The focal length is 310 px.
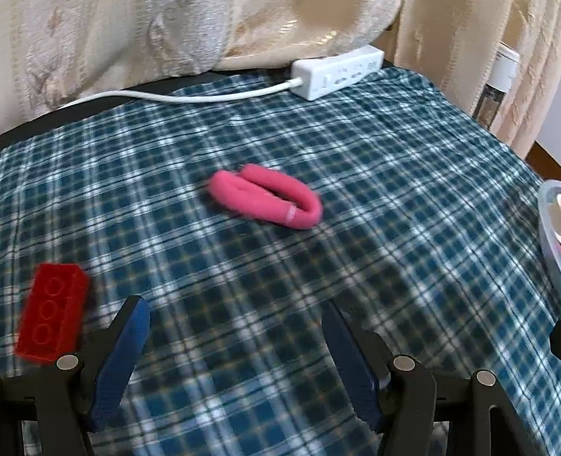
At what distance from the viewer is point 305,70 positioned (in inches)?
12.59

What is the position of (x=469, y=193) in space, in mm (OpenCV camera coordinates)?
(193, -33, 270)

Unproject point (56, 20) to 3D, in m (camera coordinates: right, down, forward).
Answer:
(-0.231, -0.226, 0.208)

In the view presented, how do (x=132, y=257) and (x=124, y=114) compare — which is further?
(x=124, y=114)

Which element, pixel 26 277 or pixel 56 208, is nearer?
pixel 26 277

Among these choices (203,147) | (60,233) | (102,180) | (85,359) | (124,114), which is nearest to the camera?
(85,359)

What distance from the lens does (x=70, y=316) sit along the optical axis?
140 millimetres

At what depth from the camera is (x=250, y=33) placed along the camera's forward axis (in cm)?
34.1

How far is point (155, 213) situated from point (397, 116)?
0.305 meters

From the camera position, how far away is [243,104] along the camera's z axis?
12.74 inches

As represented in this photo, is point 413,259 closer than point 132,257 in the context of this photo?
No

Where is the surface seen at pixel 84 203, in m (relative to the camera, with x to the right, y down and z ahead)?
(-0.159, -0.020, 0.215)

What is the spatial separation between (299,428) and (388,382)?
92mm

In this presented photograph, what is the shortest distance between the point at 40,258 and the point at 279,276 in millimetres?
176

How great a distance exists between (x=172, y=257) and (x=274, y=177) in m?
0.095

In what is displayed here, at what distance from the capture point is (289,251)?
209mm

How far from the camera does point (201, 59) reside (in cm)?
31.7

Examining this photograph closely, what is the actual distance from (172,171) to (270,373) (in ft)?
0.591

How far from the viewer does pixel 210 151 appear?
0.878 feet

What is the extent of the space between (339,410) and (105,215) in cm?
21.0

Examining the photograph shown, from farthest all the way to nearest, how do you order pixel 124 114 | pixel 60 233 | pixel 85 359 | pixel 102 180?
pixel 124 114 → pixel 102 180 → pixel 60 233 → pixel 85 359

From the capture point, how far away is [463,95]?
49.2cm

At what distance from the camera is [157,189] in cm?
23.2
